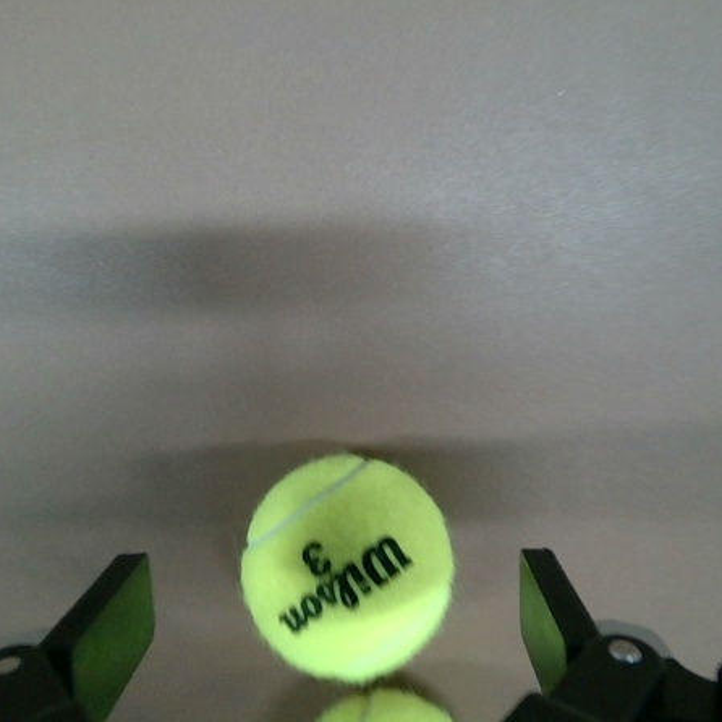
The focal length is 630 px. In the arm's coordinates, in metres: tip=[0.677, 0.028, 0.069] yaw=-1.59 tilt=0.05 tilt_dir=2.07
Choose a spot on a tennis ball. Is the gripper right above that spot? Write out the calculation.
Tennis ball: at (347, 564)
Going straight down, the gripper lands at: (345, 518)
Offset right in the picture ≈ 0.000 m
Offset up in the picture ≈ -0.011 m
Picture right, in the arm's axes = (cos(yaw), sin(yaw)) = (cos(-1.59), sin(-1.59)) = (-0.019, -1.000)
Picture up, in the arm's axes = (-sin(yaw), cos(yaw)) = (1.000, -0.019)
Move = offset right · picture right + offset up · picture up = 0.000 · (-0.019, -1.000) + (-0.011) · (1.000, -0.019) = (-0.011, 0.000) m
New position = tip + move = (0.677, 0.028) + (-0.011, 0.000) = (0.666, 0.028) m
Distance to move = √((-0.011)² + 0.000²) = 0.011 m
Lined up (within 0.02 m)? 0.011 < 0.02, so yes
